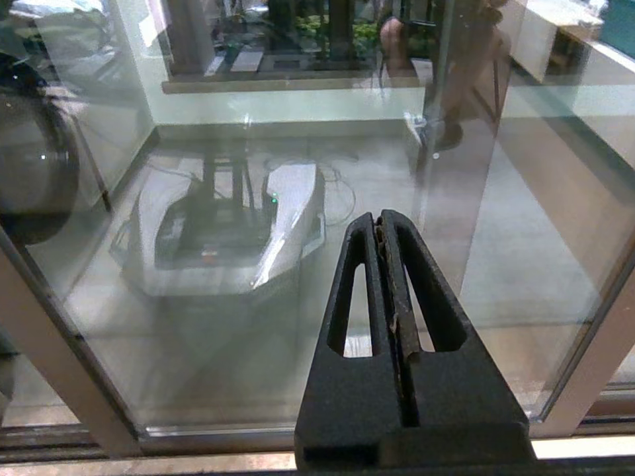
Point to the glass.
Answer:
(249, 219)

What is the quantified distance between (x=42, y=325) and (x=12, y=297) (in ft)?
0.221

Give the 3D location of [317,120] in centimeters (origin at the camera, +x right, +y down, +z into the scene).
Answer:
(0.1, -13.8, 50.2)

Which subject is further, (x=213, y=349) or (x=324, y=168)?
(x=213, y=349)

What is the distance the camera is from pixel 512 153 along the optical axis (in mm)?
529

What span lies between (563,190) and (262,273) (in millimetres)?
457

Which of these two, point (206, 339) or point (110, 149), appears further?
point (206, 339)

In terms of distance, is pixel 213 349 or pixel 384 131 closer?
pixel 384 131

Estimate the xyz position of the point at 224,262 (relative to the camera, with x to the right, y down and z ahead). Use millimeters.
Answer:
(-140, 37, 656)

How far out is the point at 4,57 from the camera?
459mm

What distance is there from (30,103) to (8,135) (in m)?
0.057

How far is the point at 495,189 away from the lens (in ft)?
1.860

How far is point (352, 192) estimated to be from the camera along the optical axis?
1.871ft

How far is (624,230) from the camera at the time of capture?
2.024 ft

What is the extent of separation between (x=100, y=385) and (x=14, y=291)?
26.9 cm

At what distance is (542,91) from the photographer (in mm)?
474

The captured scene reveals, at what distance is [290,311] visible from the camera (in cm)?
73.4

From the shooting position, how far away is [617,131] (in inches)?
19.94
